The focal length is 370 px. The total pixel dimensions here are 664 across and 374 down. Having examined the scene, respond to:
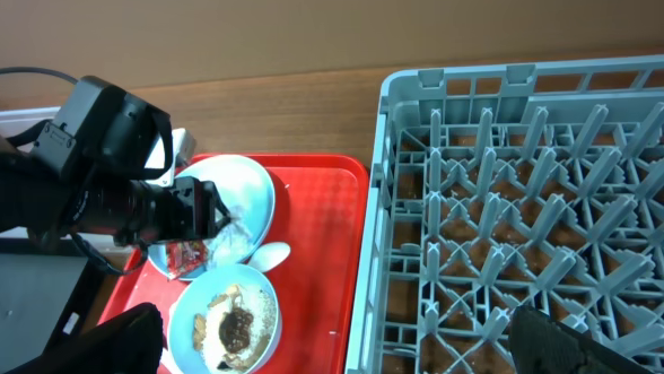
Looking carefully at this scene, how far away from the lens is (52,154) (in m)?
0.264

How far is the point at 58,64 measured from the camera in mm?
701

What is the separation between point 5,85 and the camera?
0.774 metres

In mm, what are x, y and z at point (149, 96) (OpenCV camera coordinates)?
(-345, -171, 693)

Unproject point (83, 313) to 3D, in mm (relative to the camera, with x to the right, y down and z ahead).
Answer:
(-309, 157, 452)

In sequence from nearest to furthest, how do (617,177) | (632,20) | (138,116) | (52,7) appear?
(138,116) < (617,177) < (632,20) < (52,7)

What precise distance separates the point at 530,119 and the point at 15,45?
875mm

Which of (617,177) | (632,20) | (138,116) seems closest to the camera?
(138,116)

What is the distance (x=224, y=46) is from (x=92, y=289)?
0.411m

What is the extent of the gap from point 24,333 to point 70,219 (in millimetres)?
311

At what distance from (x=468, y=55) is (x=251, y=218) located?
0.402 metres

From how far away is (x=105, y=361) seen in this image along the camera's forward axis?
0.237ft

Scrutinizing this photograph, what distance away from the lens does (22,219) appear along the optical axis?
24.5 centimetres

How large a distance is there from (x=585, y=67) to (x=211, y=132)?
51.1 cm

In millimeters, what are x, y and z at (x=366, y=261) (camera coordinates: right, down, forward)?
(29, 63, 311)

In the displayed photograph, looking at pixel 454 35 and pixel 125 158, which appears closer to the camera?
pixel 125 158

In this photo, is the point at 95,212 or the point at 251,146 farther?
the point at 251,146

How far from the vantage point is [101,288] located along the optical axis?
47.6cm

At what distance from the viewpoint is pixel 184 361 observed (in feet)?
1.198

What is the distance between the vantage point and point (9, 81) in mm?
761

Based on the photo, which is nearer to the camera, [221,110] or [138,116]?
[138,116]

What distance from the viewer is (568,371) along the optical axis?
0.236 feet

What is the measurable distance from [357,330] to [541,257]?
0.720 ft
